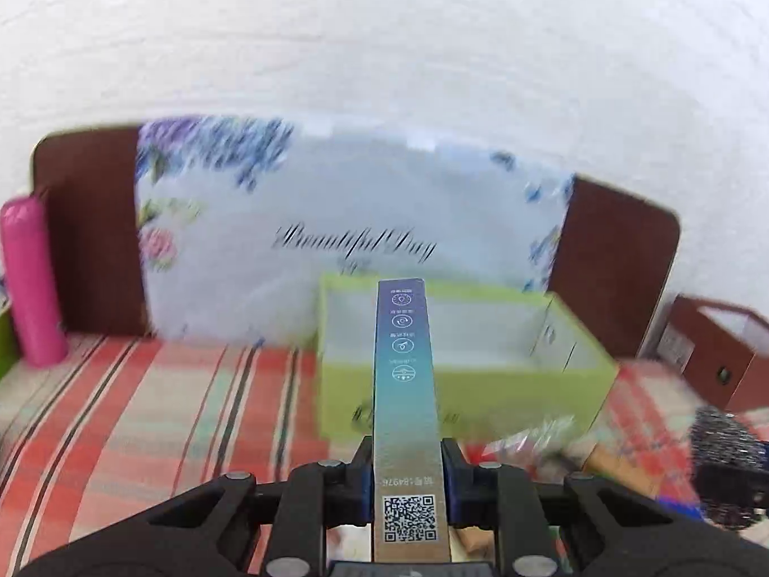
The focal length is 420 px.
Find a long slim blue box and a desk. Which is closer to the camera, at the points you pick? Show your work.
Long slim blue box: at (405, 392), depth: about 13.8 cm
Desk: at (152, 414), depth: about 33.5 cm
Depths: 13.8 < 33.5
Closer: long slim blue box
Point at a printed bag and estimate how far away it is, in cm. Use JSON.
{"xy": [354, 234], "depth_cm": 42.8}
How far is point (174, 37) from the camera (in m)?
0.29
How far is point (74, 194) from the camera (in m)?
0.34
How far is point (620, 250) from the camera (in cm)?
49.7
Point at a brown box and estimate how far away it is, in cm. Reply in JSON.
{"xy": [737, 352], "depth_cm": 44.8}
